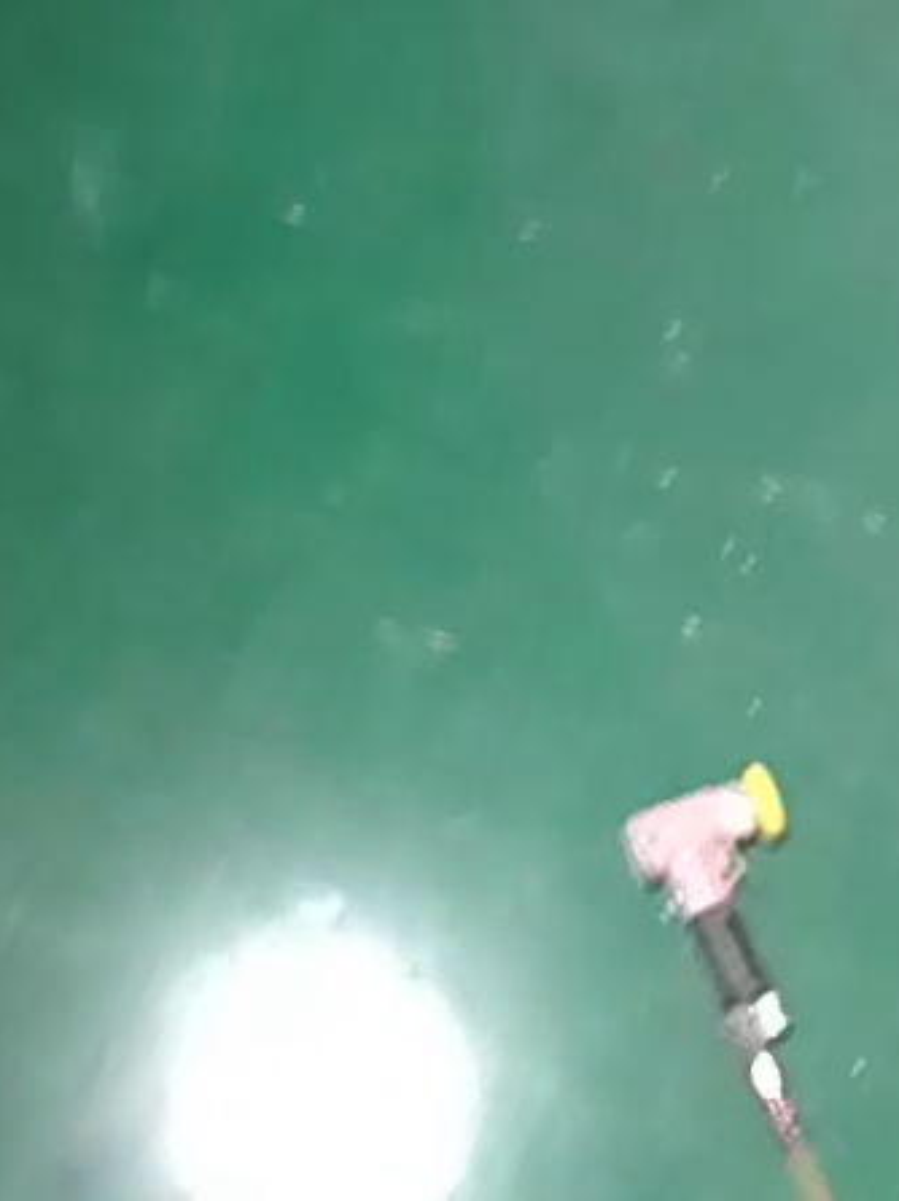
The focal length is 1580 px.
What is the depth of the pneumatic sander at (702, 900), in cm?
100.2
